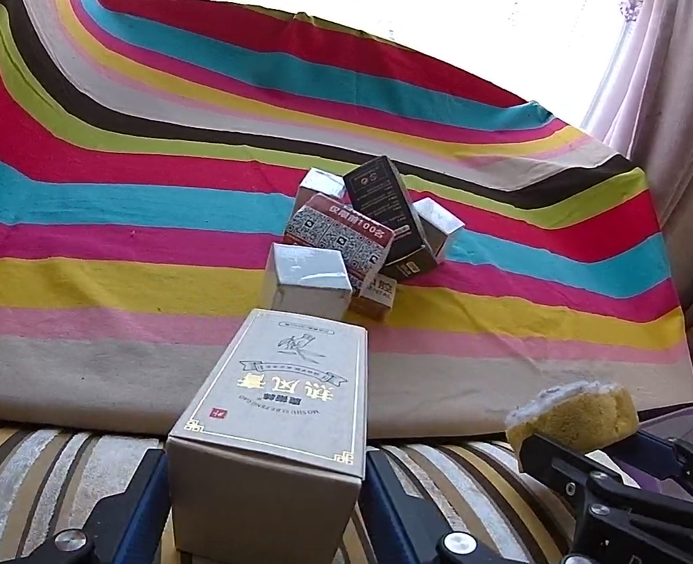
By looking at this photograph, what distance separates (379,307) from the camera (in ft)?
0.875

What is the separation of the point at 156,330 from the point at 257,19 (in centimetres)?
55.3

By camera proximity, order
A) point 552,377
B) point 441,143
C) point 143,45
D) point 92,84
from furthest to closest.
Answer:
point 441,143
point 143,45
point 92,84
point 552,377

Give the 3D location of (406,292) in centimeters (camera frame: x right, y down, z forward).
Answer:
(4.4, 0.7, 30.9)

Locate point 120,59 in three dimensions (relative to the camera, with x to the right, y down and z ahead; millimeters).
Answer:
(-268, -300, 443)

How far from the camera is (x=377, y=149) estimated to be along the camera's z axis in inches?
21.67

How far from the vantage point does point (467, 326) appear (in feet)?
1.000

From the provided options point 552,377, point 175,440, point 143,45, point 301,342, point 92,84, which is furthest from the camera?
point 143,45

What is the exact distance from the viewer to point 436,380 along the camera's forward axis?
9.95 inches

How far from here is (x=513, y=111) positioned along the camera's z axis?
72.6cm

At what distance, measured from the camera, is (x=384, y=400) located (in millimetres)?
227

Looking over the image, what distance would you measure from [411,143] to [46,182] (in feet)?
1.640

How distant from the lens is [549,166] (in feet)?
1.988

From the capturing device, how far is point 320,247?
0.246 meters

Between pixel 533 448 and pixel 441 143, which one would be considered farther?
pixel 441 143

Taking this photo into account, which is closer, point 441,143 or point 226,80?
point 226,80

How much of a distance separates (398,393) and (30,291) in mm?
221

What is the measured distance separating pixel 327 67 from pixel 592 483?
644mm

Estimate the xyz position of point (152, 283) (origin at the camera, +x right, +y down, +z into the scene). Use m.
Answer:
(-0.113, -0.001, 0.234)

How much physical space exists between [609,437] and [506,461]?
0.218ft

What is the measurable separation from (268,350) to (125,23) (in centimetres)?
59.4

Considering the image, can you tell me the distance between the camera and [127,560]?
6.1 centimetres

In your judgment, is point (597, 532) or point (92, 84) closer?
point (597, 532)
